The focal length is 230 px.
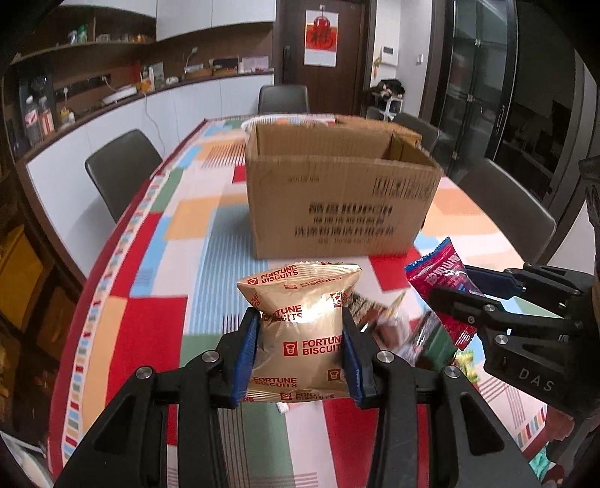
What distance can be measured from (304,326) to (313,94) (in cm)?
260.2

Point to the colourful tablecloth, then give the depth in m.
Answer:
(150, 263), 0.306 m

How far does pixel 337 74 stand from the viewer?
185.8 cm

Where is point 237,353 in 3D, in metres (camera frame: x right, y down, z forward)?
(-0.023, 0.037, 0.079)

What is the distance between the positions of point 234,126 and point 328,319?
99.8cm

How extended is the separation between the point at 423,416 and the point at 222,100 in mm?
2170

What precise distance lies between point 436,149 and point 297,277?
2156 millimetres

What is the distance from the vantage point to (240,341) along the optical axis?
0.086 m

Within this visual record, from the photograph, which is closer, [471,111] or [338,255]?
[338,255]

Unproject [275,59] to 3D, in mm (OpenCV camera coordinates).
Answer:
(-210, -1818, 1561)

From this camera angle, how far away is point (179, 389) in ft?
0.206

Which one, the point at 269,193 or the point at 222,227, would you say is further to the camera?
the point at 222,227

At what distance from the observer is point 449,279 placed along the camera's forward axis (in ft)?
0.426

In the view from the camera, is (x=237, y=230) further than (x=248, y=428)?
Yes

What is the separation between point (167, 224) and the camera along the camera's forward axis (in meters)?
0.374

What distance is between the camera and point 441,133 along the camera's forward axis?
1487 mm

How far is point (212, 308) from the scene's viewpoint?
0.862 ft

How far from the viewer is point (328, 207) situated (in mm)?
257

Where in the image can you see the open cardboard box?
(337, 195)
